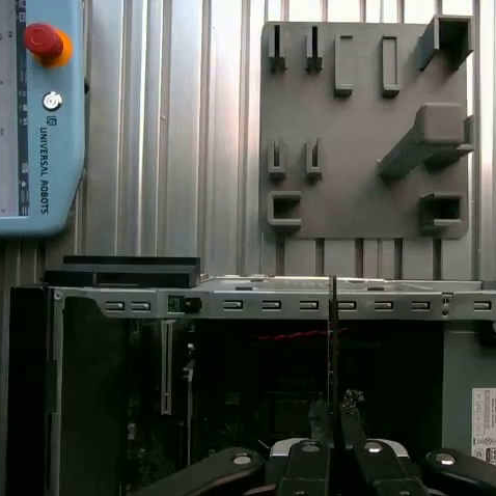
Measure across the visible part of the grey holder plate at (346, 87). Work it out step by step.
True span ≈ 21.4 cm
Edges: (365, 24), (365, 237)
Span in the image = 237 - 24 = 213 px
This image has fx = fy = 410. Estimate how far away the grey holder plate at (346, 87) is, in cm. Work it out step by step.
Distance from the camera = focal length · true span / span in the image = 410 · 21.4 / 213 = 41.2 cm
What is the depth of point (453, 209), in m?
0.381
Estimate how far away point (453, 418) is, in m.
0.257
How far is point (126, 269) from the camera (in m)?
0.265
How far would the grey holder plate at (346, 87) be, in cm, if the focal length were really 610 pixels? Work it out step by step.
Distance from the camera = focal length · true span / span in the image = 610 · 21.4 / 213 = 61.3 cm
